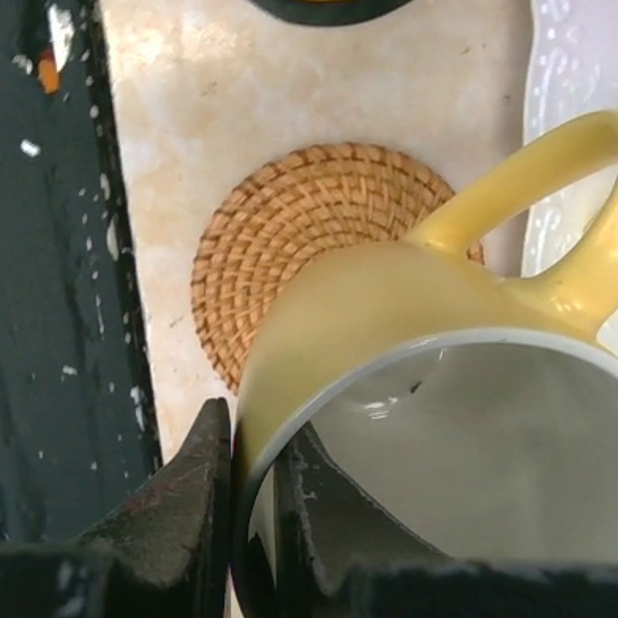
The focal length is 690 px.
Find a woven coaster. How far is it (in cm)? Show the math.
Location: (340, 195)
Edges: (196, 324), (390, 150)
Size in the image = sqrt((390 - 196)^2 + (324 - 150)^2) = 261 px
Actual size ≈ 9.1 cm
Distance = focal length * actual size / size in the image = 690 * 9.1 / 261 = 24.1 cm
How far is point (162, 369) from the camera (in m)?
0.252
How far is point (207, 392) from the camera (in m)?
0.257
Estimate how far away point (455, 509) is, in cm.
16.1
